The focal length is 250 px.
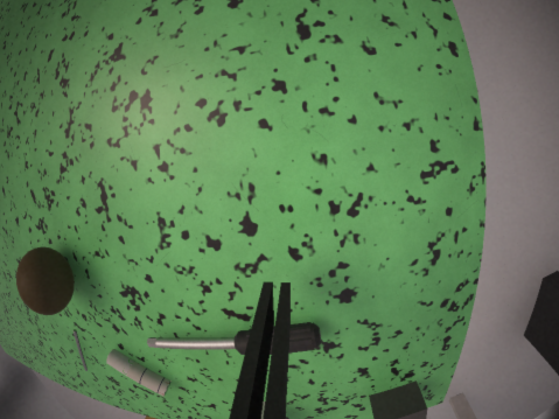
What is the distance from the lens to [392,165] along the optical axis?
0.124 metres

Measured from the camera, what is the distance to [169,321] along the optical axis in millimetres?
165

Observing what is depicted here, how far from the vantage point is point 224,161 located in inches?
5.19

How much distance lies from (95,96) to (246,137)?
116mm

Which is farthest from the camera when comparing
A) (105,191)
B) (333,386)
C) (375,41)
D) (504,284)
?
(504,284)

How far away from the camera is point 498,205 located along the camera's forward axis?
863 mm

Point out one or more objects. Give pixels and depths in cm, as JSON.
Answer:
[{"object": "ball", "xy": [44, 280], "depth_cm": 12.3}, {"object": "block", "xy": [398, 407], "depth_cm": 14.6}, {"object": "screwdriver", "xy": [299, 340], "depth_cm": 13.8}, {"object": "battery", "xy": [138, 372], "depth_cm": 17.3}]

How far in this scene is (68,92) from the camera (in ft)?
0.420

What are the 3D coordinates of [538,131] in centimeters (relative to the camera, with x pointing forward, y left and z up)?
(73.7, -130.3, 42.4)

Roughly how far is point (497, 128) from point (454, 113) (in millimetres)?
1140

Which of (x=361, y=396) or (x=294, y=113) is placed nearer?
(x=294, y=113)

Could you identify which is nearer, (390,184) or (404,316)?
(390,184)

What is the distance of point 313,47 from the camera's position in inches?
4.42

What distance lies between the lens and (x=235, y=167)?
13.2 centimetres

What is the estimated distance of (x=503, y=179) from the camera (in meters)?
0.830

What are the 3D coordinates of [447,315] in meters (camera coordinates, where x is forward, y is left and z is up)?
(0.144, -0.124, -0.078)

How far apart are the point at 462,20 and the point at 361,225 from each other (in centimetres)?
126.4

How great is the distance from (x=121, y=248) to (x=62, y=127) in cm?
10.7
